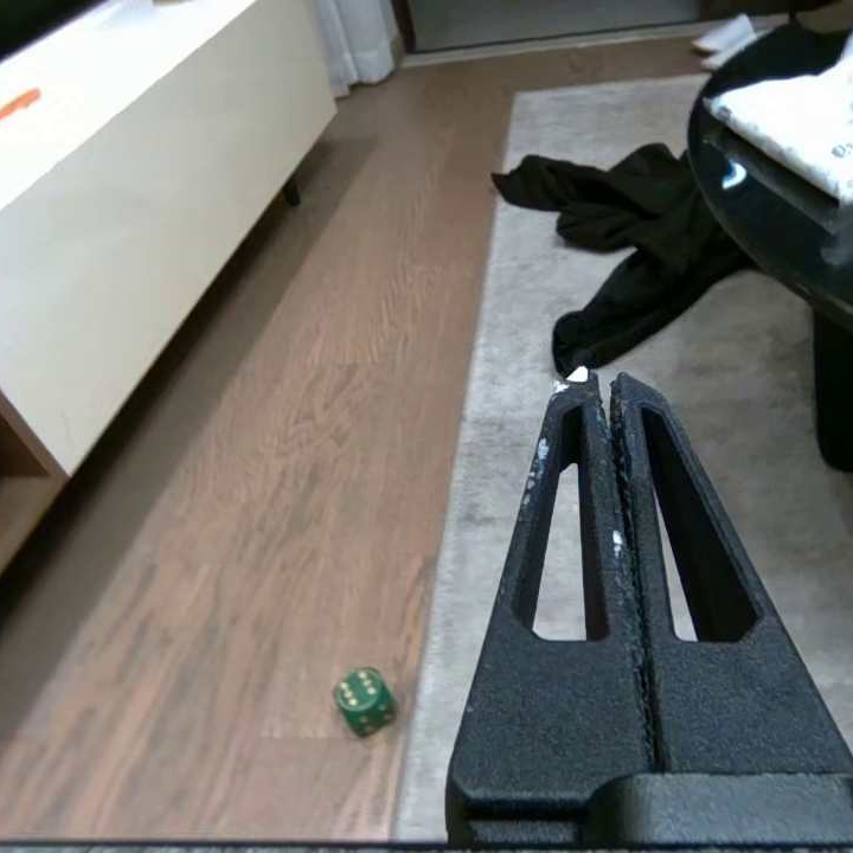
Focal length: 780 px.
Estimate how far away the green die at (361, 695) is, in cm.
76.8
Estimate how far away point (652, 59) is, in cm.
203.7
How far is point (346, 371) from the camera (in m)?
1.233
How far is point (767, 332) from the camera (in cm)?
115.6
